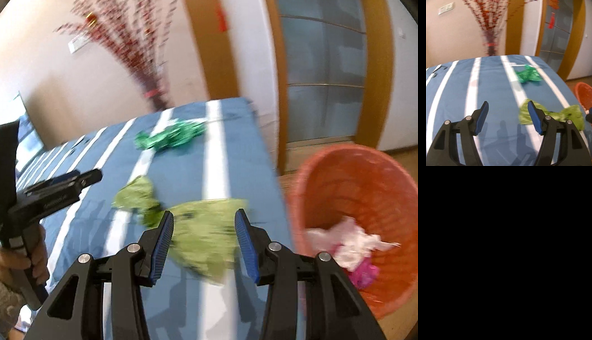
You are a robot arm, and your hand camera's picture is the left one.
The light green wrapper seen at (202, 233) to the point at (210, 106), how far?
about 0.352 m
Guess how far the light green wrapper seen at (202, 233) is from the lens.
about 0.160 m
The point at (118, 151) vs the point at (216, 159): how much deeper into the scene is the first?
about 0.094 m
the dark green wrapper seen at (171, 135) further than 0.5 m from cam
nope
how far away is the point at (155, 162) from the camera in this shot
about 0.295 m
